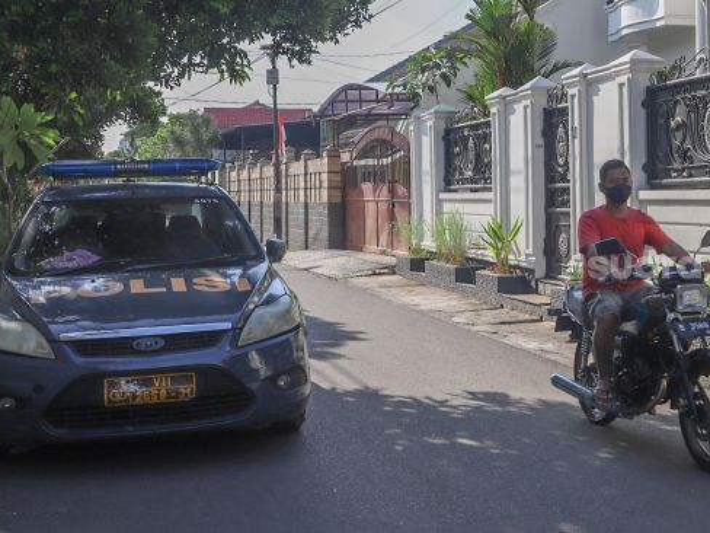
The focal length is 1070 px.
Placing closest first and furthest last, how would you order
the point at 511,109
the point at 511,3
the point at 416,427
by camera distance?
the point at 416,427 < the point at 511,109 < the point at 511,3

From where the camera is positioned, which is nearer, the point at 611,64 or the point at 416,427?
the point at 416,427

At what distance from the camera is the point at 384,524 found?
4.82 metres

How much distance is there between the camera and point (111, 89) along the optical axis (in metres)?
8.64

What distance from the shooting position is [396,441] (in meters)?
6.46

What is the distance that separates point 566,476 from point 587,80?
756cm

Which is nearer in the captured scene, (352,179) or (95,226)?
(95,226)

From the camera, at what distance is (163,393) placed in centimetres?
568

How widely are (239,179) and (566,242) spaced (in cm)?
2843

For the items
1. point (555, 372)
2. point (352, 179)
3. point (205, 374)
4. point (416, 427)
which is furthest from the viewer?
point (352, 179)

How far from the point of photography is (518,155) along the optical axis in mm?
14392

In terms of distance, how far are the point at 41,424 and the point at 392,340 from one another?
19.2 ft

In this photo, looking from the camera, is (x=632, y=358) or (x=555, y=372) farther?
(x=555, y=372)

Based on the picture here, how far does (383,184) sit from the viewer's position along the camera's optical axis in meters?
23.4

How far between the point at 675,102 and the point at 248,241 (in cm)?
552

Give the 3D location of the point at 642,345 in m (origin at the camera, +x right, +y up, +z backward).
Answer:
(1.63, -0.45, -6.09)

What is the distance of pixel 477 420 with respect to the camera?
23.4 feet

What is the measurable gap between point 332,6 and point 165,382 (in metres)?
4.50

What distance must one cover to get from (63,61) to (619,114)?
20.2 feet

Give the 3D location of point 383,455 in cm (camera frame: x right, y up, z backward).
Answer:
(16, -108, -614)

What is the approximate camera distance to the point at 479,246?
15.9 meters

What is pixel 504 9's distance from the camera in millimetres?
17488

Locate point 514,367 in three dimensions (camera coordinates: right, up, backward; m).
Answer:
(1.39, -0.88, -9.33)
